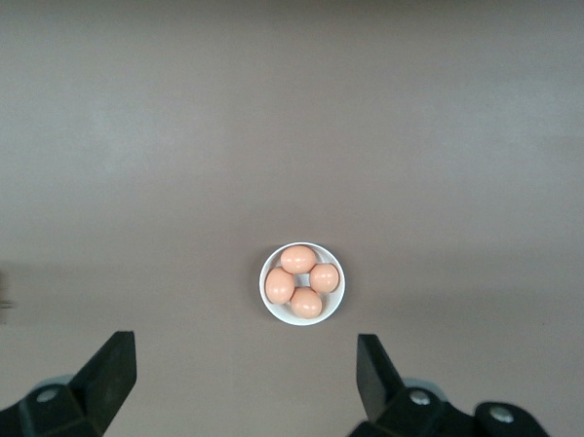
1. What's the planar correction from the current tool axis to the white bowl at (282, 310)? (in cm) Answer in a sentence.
Go 2.5 cm right and 13.4 cm down.
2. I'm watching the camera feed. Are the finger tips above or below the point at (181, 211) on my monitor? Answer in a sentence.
The finger tips appear below the point at (181, 211) in the photo.
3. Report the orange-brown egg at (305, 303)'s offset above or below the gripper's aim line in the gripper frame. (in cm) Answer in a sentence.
You'd move 11.7 cm down.
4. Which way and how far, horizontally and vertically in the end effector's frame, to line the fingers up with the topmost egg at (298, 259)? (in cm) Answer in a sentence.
Shift 4.8 cm right and 5.7 cm down.
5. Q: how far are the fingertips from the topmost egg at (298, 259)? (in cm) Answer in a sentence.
It measures 36.0 cm.
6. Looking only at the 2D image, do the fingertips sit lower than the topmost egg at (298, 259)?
Yes.
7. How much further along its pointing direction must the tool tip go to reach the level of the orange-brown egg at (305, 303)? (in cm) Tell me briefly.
34.6 cm forward.
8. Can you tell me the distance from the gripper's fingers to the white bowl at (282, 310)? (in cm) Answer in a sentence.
It's 38.6 cm.
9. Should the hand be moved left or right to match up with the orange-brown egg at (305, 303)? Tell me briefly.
From what I can see, right.
